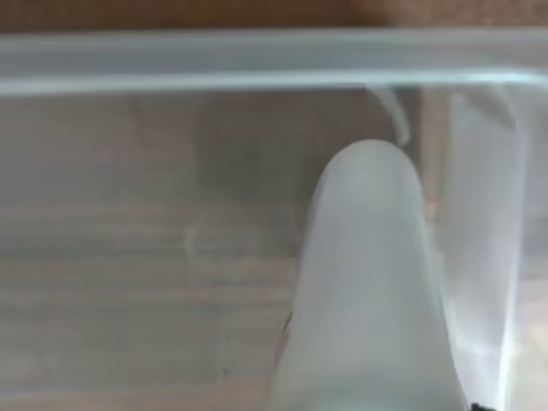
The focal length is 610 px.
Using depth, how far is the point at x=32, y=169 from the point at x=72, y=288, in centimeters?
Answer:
About 4 cm apart.
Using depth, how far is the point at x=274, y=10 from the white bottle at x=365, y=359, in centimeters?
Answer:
About 11 cm apart.
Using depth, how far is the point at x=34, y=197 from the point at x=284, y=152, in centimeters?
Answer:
About 8 cm apart.
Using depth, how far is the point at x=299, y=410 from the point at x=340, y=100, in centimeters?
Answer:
About 11 cm apart.
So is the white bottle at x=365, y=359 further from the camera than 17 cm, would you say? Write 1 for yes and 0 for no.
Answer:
0
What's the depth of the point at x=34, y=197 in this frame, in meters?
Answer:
The point at x=34, y=197 sits about 0.19 m away.
